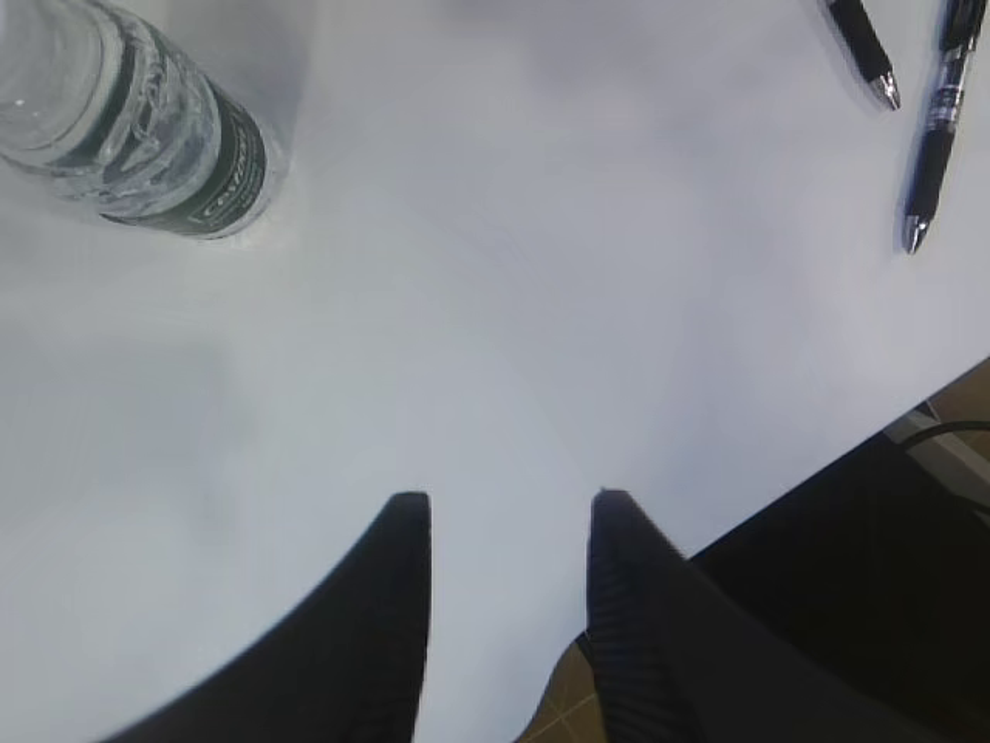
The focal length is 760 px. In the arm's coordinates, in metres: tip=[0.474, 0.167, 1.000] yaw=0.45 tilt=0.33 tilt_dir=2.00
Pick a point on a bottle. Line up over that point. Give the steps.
Bottle: at (112, 116)
Where the gripper would land: (499, 394)
Gap right in the image ≈ -0.109 m
Gap up in the image ≈ 0.089 m
Image right, in the arm's axes = (cos(yaw), sin(yaw)) = (cos(0.45), sin(0.45)) = (0.900, 0.435)
Image up, in the arm's axes = (-sin(yaw), cos(yaw)) = (-0.435, 0.900)
Move = gap right * image right + gap up * image up = -0.109 * (0.900, 0.435) + 0.089 * (-0.435, 0.900) = (-0.137, 0.033) m
Target = tip + move = (0.474, 0.167) + (-0.137, 0.033) = (0.337, 0.200) m
Length of the move = sqrt((-0.137)^2 + 0.033^2) = 0.141 m
Lined up already (within 0.02 m)? 0.141 >= 0.02, so no
